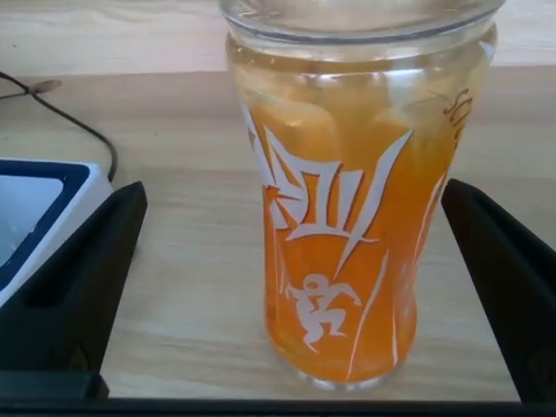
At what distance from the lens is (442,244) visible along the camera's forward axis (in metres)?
0.241

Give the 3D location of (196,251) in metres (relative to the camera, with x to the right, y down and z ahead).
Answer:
(-0.055, 0.028, 0.249)

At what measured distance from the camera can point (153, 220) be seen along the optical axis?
0.276 metres

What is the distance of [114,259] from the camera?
0.307ft

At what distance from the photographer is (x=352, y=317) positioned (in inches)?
5.40

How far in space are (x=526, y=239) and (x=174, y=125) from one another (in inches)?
13.63

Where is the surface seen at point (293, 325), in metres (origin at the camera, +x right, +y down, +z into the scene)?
(0.006, 0.046, 0.148)

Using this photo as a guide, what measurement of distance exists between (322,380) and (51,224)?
15.0cm

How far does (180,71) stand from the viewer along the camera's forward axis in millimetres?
489

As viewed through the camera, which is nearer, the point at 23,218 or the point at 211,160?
the point at 23,218

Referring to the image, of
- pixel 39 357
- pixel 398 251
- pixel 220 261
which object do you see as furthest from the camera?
pixel 220 261

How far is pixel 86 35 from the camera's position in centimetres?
48.1

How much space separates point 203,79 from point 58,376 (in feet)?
1.464

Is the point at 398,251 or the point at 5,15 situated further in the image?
the point at 5,15

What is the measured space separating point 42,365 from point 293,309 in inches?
3.61

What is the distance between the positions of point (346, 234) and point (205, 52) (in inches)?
16.75

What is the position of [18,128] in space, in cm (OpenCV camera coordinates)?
(-29.3, -9.0, 41.3)

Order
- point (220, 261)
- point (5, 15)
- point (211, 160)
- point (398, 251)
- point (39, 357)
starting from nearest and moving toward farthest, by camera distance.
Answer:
point (39, 357) → point (398, 251) → point (220, 261) → point (211, 160) → point (5, 15)

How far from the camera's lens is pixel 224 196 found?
28.9 centimetres

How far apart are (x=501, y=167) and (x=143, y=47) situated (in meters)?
0.429

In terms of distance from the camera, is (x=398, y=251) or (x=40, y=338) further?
(x=398, y=251)

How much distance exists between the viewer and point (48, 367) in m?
0.064

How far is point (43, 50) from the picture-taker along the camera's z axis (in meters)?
0.507
